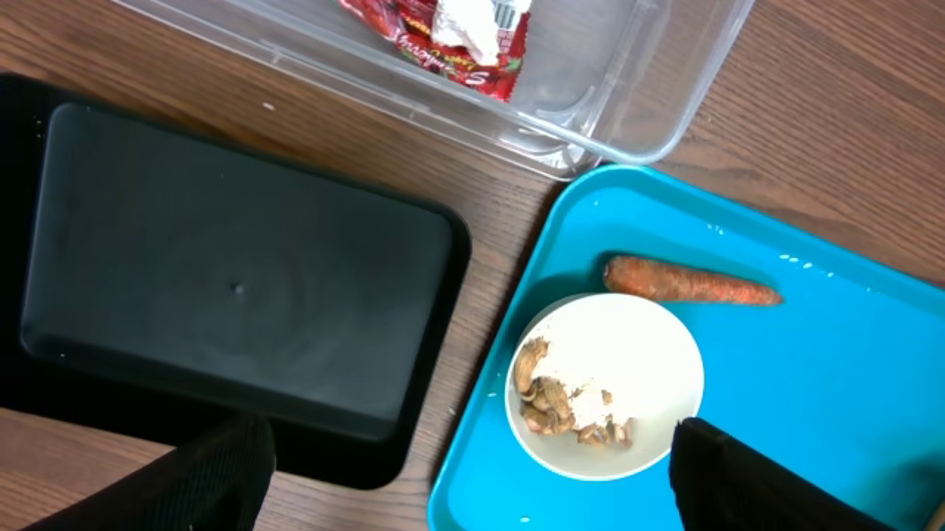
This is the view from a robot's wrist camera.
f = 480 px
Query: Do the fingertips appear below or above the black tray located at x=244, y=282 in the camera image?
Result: below
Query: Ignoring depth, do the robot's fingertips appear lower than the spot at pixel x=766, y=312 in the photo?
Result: yes
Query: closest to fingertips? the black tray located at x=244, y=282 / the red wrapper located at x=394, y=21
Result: the red wrapper
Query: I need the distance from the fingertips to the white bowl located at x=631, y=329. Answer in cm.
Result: 23.1 cm
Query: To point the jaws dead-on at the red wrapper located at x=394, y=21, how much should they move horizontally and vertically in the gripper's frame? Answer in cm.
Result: left 4.1 cm, up 7.8 cm
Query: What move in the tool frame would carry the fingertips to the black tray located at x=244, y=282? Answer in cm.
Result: left 14.8 cm, down 7.3 cm, forward 20.2 cm
